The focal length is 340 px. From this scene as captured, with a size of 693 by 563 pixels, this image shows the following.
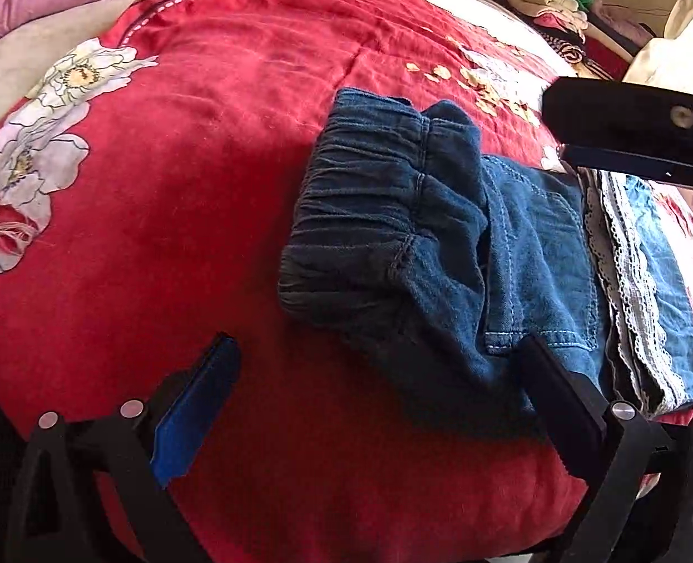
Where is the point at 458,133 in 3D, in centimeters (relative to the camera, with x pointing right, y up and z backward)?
(4.0, 5.3, -11.1)

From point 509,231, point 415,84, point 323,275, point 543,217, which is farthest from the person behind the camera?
point 415,84

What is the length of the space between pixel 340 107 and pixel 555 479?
0.657ft

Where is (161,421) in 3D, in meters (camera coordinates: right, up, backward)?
(-0.044, -0.034, -0.068)

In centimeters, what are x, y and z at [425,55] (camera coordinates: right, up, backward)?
(7.5, 22.4, -28.1)

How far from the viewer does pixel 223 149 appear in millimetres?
147

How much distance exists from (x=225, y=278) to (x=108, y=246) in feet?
0.17

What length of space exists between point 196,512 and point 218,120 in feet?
0.56

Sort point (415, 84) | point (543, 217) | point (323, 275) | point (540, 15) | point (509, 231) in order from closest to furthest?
point (323, 275) → point (509, 231) → point (543, 217) → point (415, 84) → point (540, 15)

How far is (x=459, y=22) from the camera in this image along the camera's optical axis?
0.48 m

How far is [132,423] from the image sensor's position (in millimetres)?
65

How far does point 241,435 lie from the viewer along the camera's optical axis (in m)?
0.10

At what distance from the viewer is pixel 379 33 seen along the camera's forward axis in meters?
0.27

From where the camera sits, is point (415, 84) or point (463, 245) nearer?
point (463, 245)

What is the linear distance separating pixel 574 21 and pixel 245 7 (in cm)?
181.9

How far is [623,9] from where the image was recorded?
1.09 meters

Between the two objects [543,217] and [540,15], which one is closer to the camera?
[543,217]

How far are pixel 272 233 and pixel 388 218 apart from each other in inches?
2.30

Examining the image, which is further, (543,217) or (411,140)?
(543,217)

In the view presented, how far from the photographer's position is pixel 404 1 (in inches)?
16.30

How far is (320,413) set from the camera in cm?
11.2

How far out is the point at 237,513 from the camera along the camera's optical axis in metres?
0.09

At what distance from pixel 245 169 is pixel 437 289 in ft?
0.35
